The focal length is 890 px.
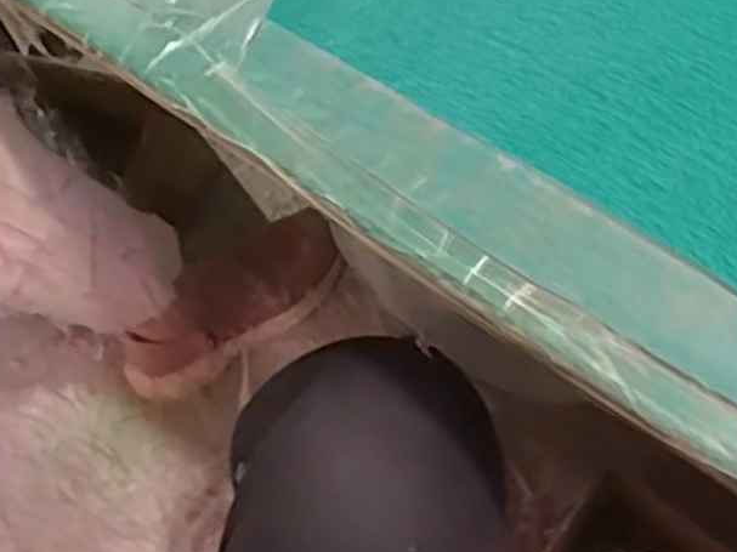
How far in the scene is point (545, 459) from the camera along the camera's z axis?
0.860m

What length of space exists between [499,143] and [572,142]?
0.096 ft

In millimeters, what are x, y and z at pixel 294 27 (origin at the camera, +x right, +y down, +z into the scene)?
(-31, -110, 400)

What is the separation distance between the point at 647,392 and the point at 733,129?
0.113 meters

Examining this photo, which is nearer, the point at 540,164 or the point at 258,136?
the point at 540,164

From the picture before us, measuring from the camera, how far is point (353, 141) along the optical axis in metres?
0.374

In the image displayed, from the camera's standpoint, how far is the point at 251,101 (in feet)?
1.287

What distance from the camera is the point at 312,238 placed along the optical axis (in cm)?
98.2

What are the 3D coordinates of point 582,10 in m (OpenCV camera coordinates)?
(0.092, -0.115, 0.369)

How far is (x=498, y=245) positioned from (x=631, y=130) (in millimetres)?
72

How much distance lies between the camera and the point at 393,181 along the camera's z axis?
0.360 metres

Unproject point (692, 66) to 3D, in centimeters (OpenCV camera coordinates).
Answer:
(13.3, -8.7, 34.6)

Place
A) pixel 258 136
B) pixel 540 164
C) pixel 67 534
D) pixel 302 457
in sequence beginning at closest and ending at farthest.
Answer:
pixel 540 164 → pixel 258 136 → pixel 302 457 → pixel 67 534

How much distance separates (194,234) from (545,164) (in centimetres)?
75.9

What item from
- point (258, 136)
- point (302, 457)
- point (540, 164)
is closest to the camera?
point (540, 164)

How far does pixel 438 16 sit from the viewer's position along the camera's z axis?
38.5cm

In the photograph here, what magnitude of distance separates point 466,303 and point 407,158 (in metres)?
0.067

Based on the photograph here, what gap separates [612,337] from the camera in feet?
1.037

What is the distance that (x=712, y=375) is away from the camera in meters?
0.301

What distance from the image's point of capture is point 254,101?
1.285 ft

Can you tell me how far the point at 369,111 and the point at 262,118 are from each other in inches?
1.79

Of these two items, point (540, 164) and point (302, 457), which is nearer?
point (540, 164)
